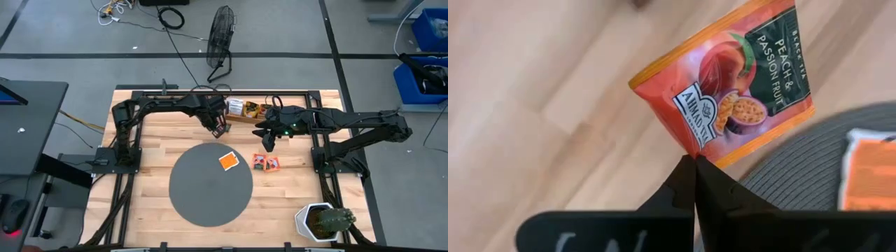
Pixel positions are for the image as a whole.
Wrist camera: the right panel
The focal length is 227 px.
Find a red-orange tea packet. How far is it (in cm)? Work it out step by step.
Pixel: (729, 83)
Edge pixels: (667, 128), (800, 45)
Span in the image = sqrt((800 - 667)^2 + (128 - 45)^2) = 157 px
Physical span ≈ 7.0 cm
Depth = focal length * physical span / span in the image = 227 * 7.0 / 157 = 10.1 cm
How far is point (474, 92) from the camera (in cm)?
13.3
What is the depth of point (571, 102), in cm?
14.1
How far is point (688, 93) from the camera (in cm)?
9.5
